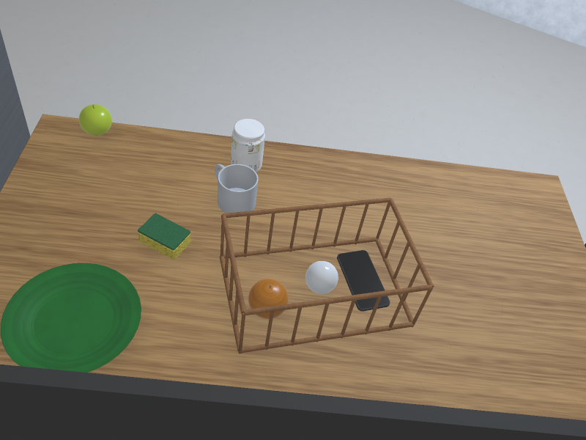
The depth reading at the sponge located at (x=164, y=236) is 4 feet.
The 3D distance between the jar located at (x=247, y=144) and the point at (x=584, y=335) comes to 3 feet.
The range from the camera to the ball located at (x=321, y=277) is 4 feet.
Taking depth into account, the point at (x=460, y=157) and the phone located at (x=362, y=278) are 6 feet apart.
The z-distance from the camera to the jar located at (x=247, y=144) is 4 feet.
